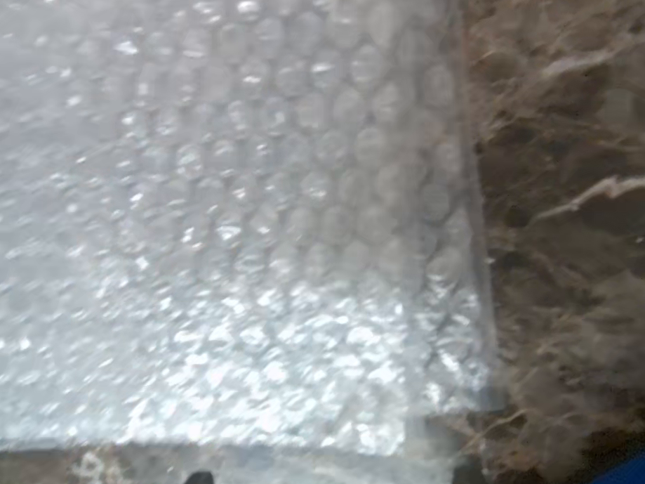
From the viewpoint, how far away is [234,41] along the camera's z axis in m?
0.13

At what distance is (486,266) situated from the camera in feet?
0.43

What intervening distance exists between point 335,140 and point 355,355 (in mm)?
58

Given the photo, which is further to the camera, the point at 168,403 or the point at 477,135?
the point at 168,403

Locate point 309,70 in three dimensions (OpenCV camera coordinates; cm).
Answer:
(-0.3, -4.4, 13.0)

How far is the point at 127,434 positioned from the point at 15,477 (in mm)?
49

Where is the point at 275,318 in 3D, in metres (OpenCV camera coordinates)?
(-0.014, 0.021, 0.143)

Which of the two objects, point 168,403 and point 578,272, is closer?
point 578,272

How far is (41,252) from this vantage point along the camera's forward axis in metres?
0.15

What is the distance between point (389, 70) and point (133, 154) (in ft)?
0.26

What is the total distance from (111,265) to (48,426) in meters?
0.06

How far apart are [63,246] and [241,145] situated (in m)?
0.07

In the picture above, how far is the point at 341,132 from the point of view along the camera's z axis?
0.13m

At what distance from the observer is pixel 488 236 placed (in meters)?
0.13

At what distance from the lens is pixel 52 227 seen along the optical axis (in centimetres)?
14.9

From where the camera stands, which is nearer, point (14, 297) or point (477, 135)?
point (477, 135)

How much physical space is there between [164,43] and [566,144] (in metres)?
0.11

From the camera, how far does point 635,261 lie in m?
0.13

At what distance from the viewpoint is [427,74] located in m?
0.13

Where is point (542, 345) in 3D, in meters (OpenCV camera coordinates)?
(0.063, 0.027, 0.134)

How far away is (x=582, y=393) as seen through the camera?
5.27 inches
